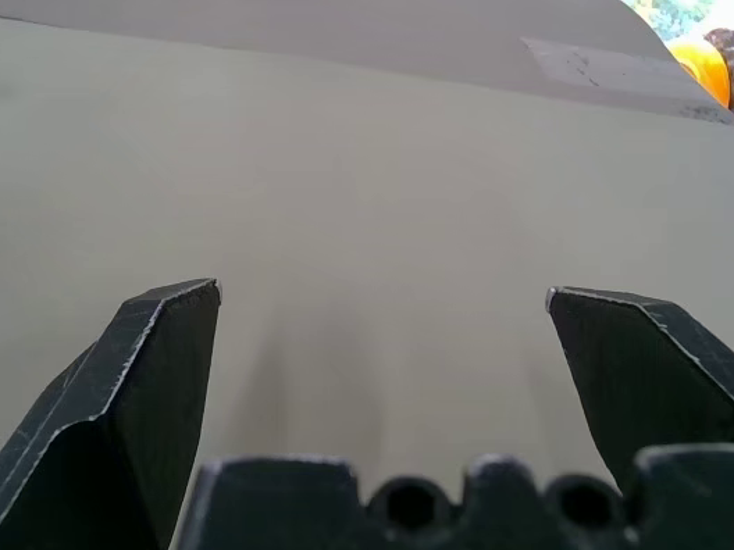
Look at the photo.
Is pixel column 284, row 424 less than 0.23m away from where the picture was taken?
=> yes
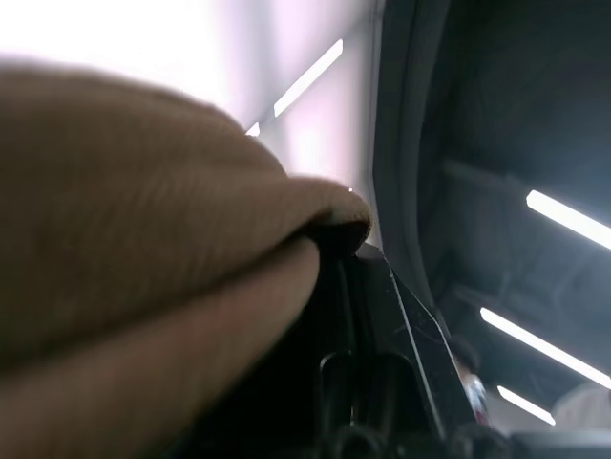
Is pixel column 178, row 370 less than 0.039m away from where the picture was taken?
=> no
